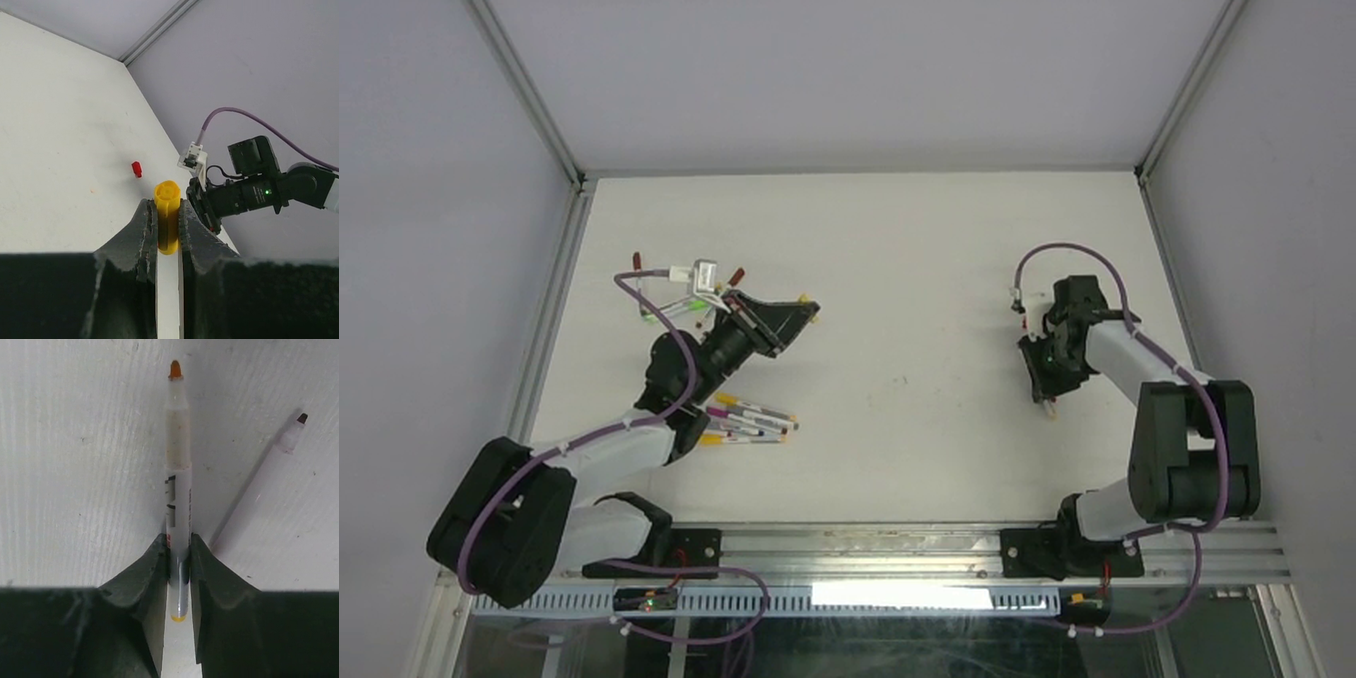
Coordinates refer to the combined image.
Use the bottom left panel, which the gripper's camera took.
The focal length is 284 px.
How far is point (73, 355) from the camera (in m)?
0.10
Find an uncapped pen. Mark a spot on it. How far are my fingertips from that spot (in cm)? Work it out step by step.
Where the fingertips would meet: pixel (178, 539), depth ≈ 14.9 cm
Uncapped pen: pixel (179, 482), depth ≈ 11.6 cm
Ahead = object depth − fingertip depth = 11.6 − 14.9 = -3.3 cm
Right of the fingertips ≈ 0.1 cm
Down from the fingertips ≈ -2.7 cm
Total distance = √(ahead² + right² + down²) = √((-3.3)² + 0.1² + (-2.7)²) = 4.3 cm
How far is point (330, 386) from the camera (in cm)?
10.5
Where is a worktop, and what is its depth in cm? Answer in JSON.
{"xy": [36, 475], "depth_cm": 13.2}
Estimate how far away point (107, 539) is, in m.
0.15
